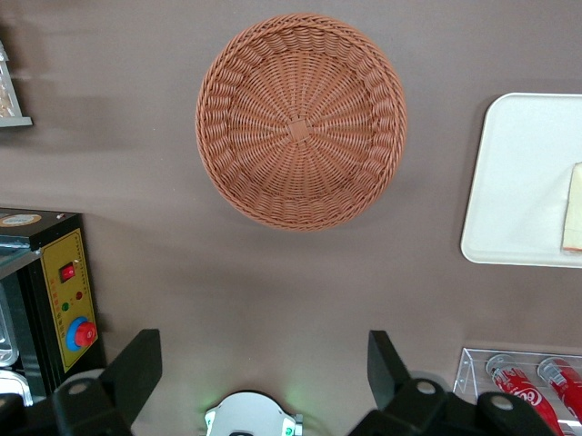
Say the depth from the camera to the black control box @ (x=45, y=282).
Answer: 526 millimetres.
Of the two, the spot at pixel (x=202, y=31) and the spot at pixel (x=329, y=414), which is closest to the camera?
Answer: The spot at pixel (x=202, y=31).
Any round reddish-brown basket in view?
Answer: Yes.
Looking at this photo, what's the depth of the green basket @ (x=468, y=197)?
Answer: Green basket not found.
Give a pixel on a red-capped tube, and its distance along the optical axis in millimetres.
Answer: Red-capped tube not found.
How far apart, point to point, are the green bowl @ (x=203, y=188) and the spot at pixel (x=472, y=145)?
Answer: No green bowl in this image.
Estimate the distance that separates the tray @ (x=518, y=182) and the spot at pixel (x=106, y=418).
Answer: 613 millimetres.
